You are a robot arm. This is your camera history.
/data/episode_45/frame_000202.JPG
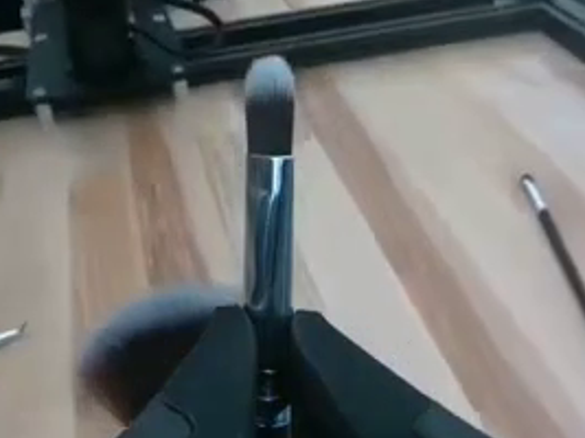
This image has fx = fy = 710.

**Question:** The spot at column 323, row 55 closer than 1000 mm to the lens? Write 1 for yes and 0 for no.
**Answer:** 1

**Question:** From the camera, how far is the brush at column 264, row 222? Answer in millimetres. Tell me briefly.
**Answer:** 107 mm or so.

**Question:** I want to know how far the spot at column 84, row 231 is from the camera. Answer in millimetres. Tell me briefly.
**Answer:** 424 mm from the camera.

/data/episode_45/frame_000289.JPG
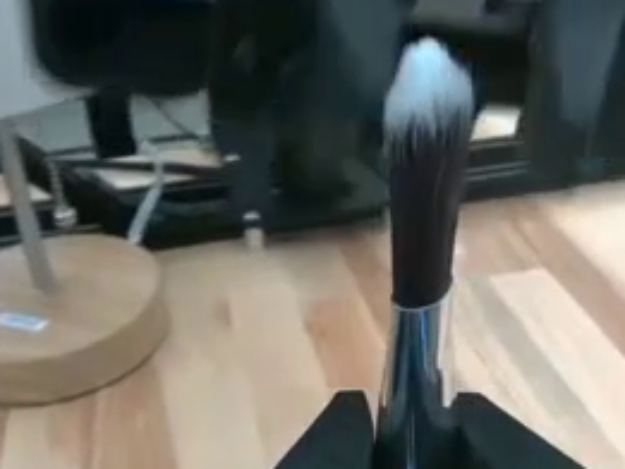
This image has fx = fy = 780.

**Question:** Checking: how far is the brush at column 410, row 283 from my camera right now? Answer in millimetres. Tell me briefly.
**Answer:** Estimated at 90 mm.

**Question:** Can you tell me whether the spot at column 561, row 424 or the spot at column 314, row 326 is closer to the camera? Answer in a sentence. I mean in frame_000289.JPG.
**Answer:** The spot at column 561, row 424 is in front.

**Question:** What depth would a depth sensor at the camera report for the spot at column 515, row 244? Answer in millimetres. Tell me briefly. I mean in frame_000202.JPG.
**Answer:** 409 mm from the camera.

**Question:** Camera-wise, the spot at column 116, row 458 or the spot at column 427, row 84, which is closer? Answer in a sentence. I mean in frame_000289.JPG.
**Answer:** It looks like the spot at column 427, row 84 is nearer.

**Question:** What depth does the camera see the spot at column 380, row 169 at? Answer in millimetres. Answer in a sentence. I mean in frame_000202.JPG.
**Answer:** The depth is 468 mm.

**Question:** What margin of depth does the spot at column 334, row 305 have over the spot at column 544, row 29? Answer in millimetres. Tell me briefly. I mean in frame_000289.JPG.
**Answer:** Something like 357 mm.

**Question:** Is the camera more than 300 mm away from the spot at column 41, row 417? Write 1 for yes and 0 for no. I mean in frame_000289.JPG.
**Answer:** 1

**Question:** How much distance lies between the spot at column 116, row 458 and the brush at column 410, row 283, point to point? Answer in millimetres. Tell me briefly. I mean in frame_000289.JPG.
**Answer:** Best guess: 346 mm.

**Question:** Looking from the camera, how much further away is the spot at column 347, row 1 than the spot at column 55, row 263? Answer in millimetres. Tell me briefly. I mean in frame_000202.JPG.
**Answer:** Approximately 267 mm.

